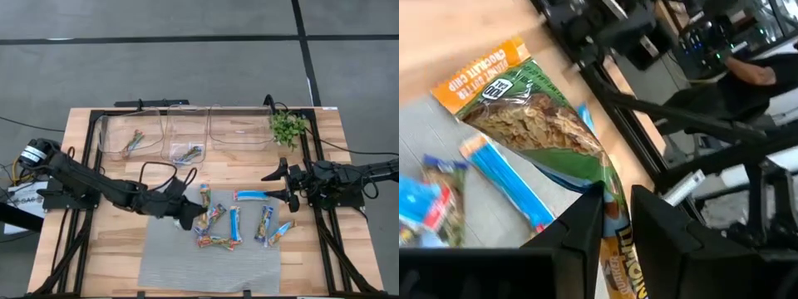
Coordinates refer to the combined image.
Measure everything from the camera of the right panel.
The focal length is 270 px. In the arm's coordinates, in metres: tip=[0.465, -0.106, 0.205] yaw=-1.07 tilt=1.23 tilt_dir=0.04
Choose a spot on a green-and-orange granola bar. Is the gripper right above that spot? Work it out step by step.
Green-and-orange granola bar: pixel (541, 124)
Going straight down, the gripper lands at: (405, 274)
Gap right in the image ≈ -0.035 m, ignoring height (the point only appears right of the landing spot because of the viewpoint)
Gap up in the image ≈ 0.022 m
Image right, in the arm's axes = (cos(yaw), sin(yaw)) = (cos(-1.07), sin(-1.07)) = (0.480, -0.877)
Image up, in the arm's axes = (-sin(yaw), cos(yaw)) = (0.877, 0.480)
Move = gap right · image right + gap up · image up = -0.035 · (0.480, -0.877) + 0.022 · (0.877, 0.480) = (0.002, 0.041) m
Target = tip + move = (0.465, -0.106) + (0.002, 0.041) = (0.467, -0.065) m
Distance to move = √(0.002² + 0.041²) = 0.041 m
Lined up (within 0.02 m)? 0.041 ≥ 0.02, so no
